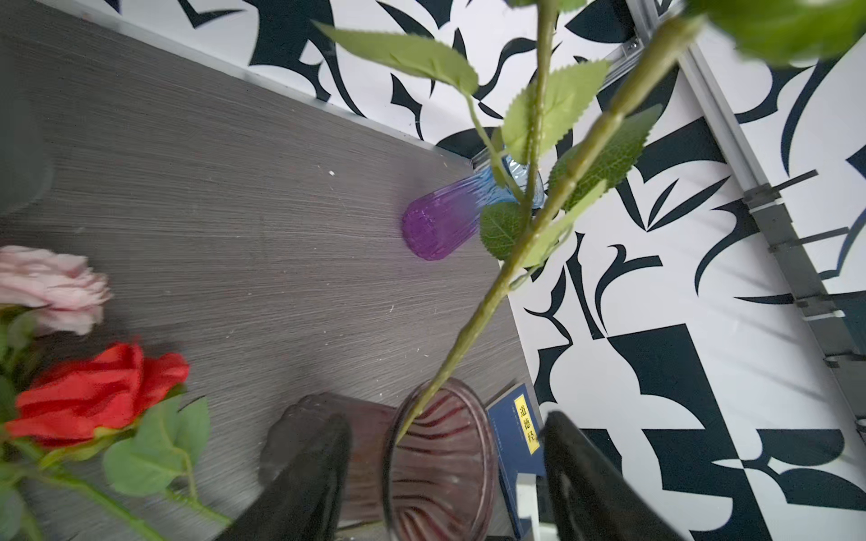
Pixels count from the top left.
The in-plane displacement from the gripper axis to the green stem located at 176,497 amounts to 8.3 inches to the left and 7.0 inches down.
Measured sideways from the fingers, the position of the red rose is 9.0 inches to the left.
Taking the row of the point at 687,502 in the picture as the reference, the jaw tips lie above it.
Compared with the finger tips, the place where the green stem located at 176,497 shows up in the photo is lower.
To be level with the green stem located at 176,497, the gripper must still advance 3.0 inches.
